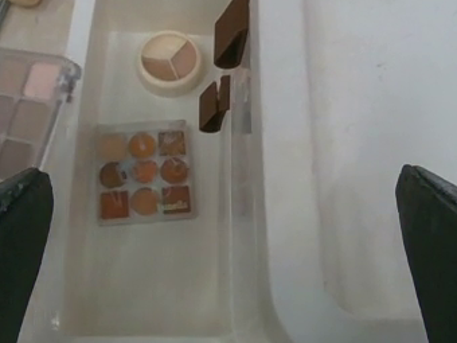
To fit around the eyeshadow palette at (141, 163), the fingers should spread 0.07m.
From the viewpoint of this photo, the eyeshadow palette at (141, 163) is 0.41m away.
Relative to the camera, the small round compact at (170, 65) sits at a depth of 0.44m.
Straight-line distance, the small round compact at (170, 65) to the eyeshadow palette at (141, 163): 0.08m.
